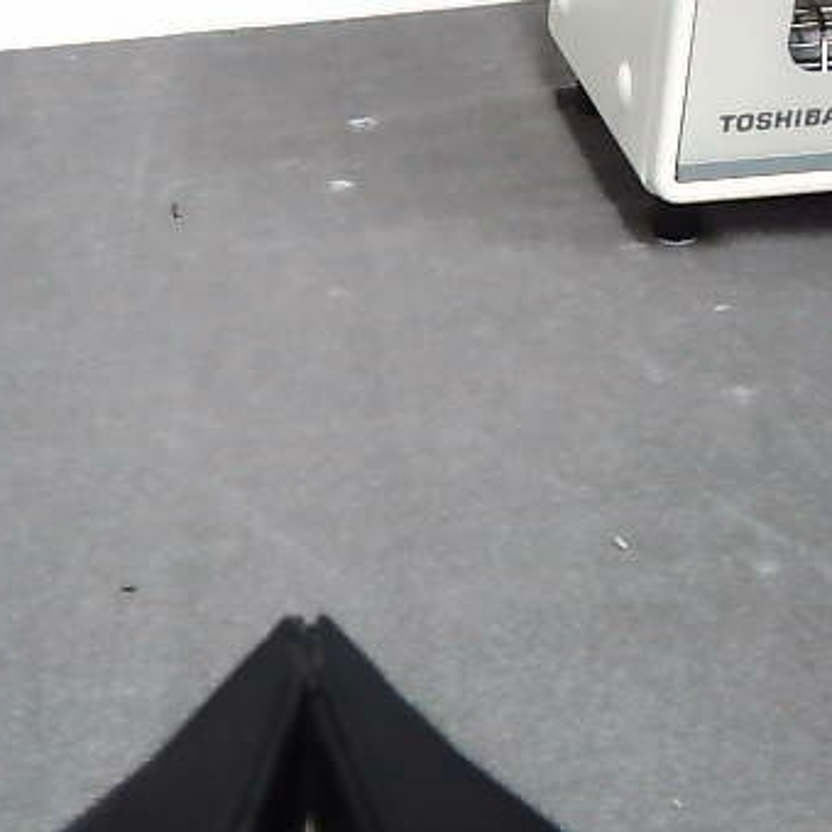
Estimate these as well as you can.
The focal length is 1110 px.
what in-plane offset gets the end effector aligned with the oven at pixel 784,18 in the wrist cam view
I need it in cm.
15.7 cm right; 6.9 cm up.
